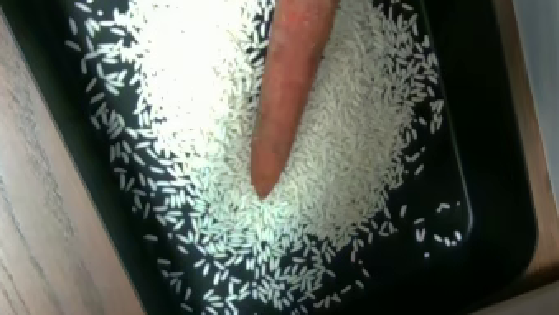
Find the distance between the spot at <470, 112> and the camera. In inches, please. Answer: 10.8
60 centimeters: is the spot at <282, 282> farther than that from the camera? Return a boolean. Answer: false
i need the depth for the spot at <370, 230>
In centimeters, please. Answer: 27.9
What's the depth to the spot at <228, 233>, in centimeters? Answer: 25.8
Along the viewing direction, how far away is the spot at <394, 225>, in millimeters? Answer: 283
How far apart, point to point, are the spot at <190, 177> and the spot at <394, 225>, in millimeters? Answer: 111
